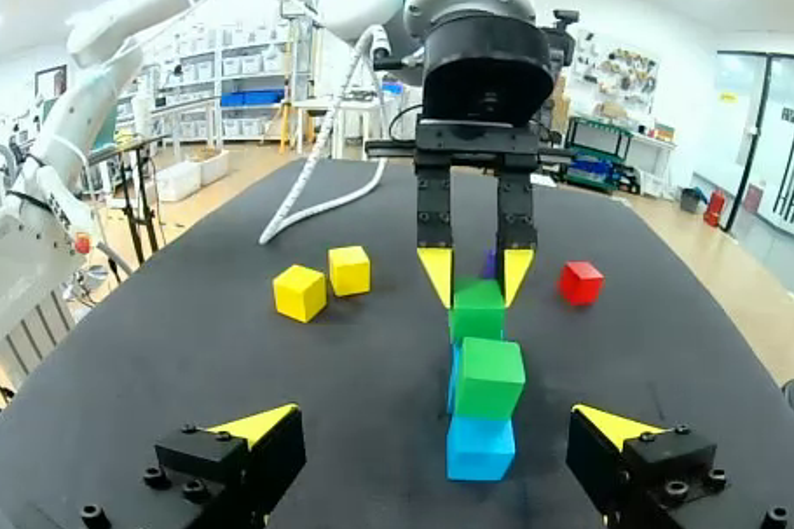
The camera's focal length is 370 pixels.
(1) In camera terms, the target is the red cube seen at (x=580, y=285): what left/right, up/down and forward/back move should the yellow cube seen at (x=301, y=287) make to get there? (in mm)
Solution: right by 232mm, up by 1mm, forward by 74mm
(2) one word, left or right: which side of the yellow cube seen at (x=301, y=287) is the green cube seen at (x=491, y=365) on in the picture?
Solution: right
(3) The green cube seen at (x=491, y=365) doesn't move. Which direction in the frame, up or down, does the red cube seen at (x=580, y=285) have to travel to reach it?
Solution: down
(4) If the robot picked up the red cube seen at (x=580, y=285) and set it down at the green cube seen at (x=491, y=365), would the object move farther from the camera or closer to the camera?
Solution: closer
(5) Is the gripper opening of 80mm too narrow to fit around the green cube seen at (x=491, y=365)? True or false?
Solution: false
